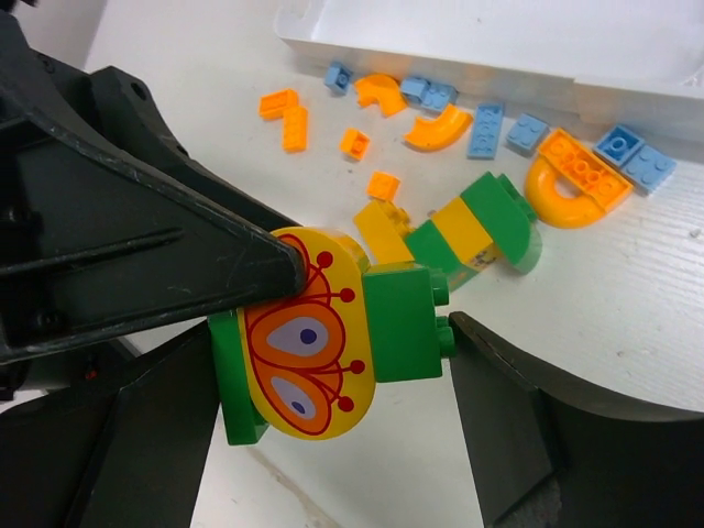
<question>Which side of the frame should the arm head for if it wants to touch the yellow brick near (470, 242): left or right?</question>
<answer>Right</answer>
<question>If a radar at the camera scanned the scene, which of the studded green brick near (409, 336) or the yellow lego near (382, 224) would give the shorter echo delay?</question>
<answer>The studded green brick</answer>
